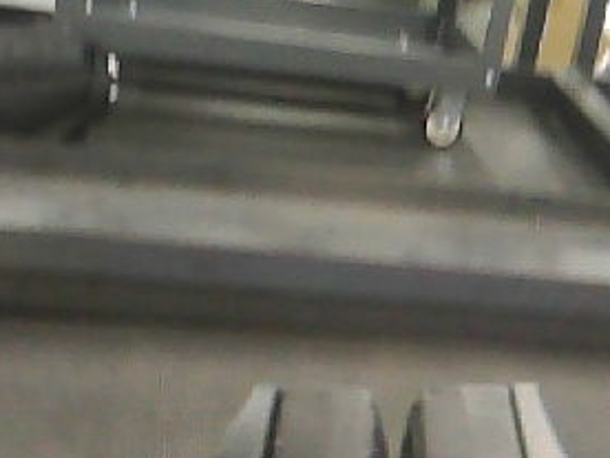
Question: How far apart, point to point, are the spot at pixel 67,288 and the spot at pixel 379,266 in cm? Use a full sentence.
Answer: Measured in 3D, the distance from the spot at pixel 67,288 to the spot at pixel 379,266 is 26.8cm.

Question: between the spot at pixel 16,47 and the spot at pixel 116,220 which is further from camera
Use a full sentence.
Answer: Of the spot at pixel 16,47 and the spot at pixel 116,220, the more remote from the camera is the spot at pixel 16,47.

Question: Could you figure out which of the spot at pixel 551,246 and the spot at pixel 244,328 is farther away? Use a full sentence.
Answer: Looking at the spot at pixel 551,246 and the spot at pixel 244,328, the one further back is the spot at pixel 551,246.

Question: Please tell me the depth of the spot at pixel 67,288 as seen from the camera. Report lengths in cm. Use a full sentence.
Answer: The spot at pixel 67,288 appears at a camera distance of 95.8cm.

